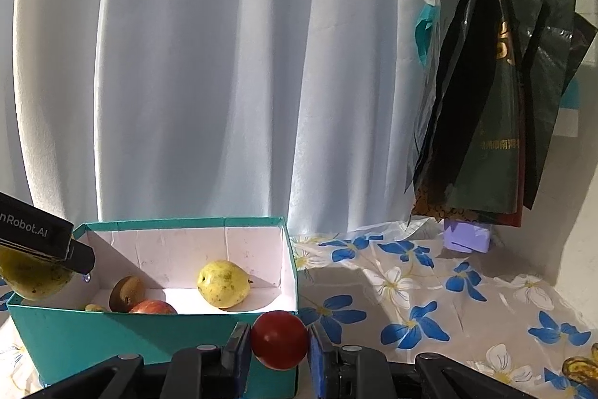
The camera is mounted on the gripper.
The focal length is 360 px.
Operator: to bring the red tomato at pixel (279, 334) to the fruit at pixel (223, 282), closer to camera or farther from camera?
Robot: farther
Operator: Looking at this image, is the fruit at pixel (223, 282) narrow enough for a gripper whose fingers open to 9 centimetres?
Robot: yes
